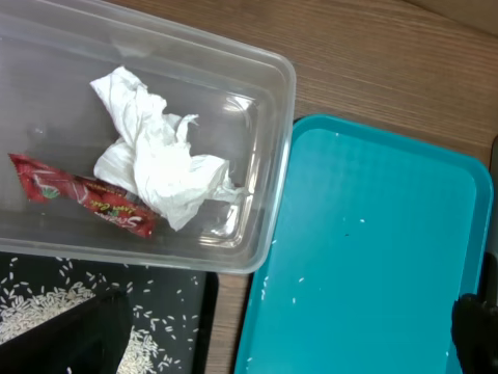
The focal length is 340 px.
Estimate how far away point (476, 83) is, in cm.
47.0
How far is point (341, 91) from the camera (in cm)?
41.2
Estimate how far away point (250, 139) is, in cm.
38.0
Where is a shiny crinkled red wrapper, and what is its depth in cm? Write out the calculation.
Location: (75, 192)
Edge pixels: (17, 174), (155, 220)
Size in pixels = √((155 − 17)² + (220 − 174)²) = 145 px
True size ≈ 13.0 cm
Distance from the camera = focal length × true size ÷ size in pixels = 340 × 13.0 ÷ 145 = 30.5 cm
